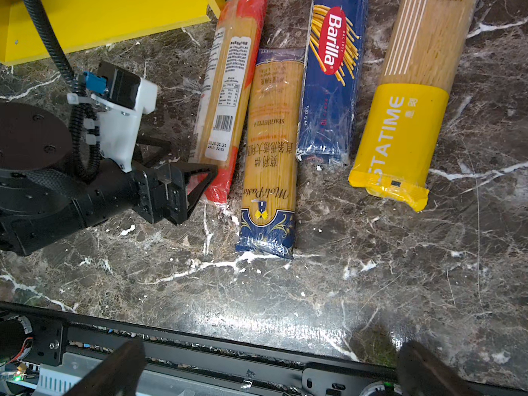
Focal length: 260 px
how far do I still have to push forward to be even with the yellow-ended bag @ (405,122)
24.3 centimeters
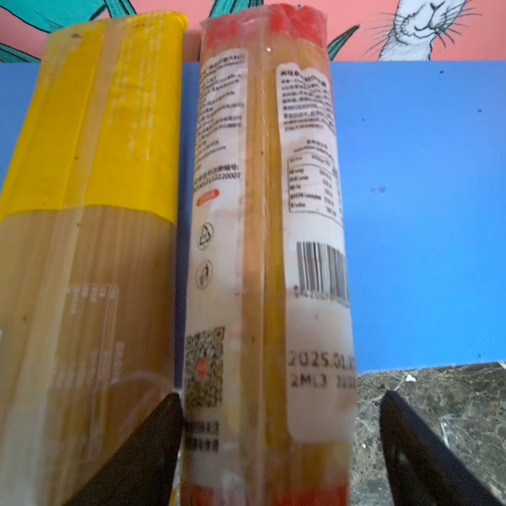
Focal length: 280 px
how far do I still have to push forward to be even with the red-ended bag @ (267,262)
2.9 centimeters
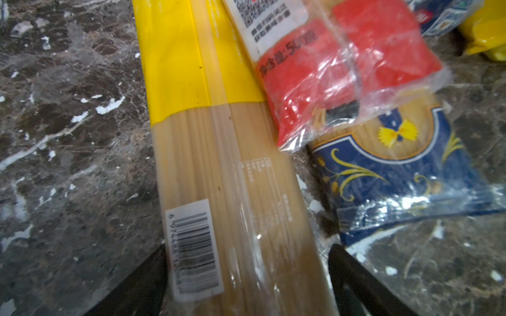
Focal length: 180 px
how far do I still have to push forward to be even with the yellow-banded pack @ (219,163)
1.9 centimeters
